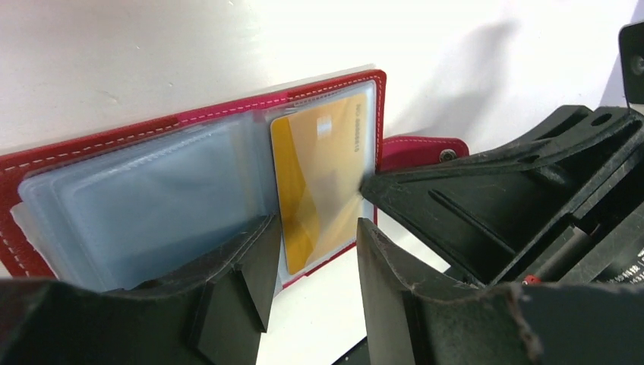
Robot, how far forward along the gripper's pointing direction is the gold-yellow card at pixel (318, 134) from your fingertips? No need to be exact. Roughly 3 cm.
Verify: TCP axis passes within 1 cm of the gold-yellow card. no
